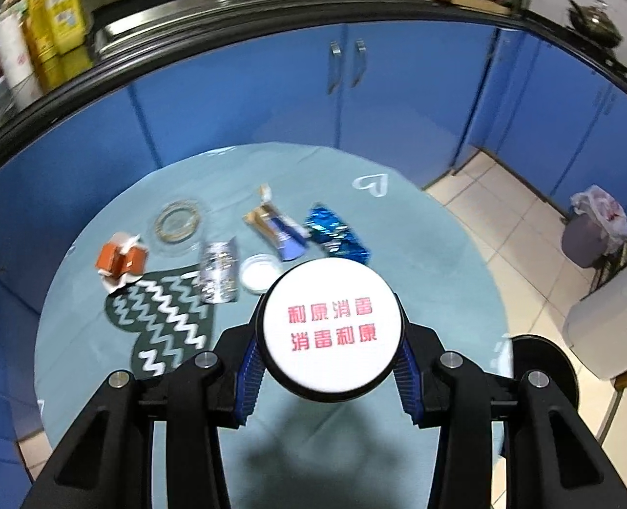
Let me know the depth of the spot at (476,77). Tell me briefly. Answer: Roughly 799 millimeters.
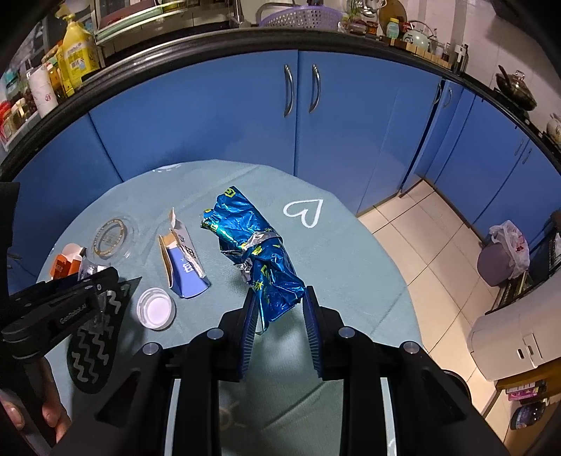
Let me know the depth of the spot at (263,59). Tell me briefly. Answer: Roughly 263 millimeters.
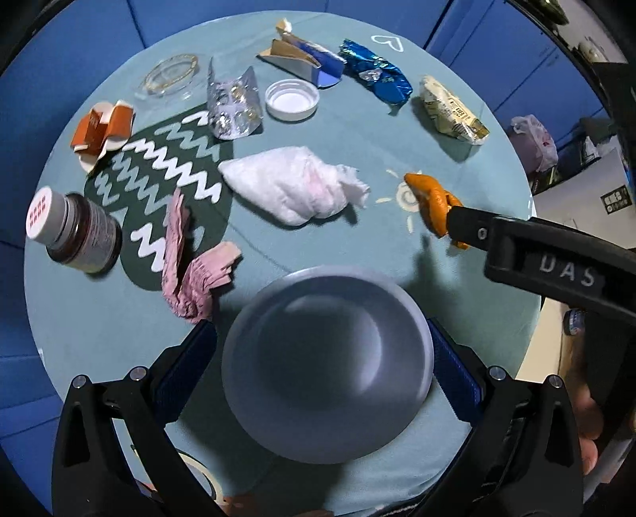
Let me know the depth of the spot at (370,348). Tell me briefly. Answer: Roughly 109 millimeters.
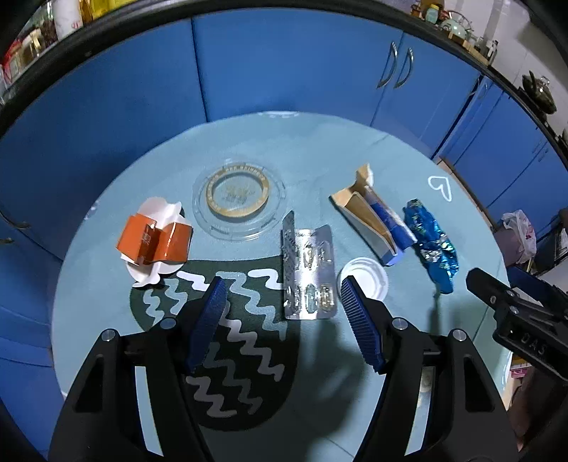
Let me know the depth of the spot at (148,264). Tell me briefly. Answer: Roughly 143 millimeters.
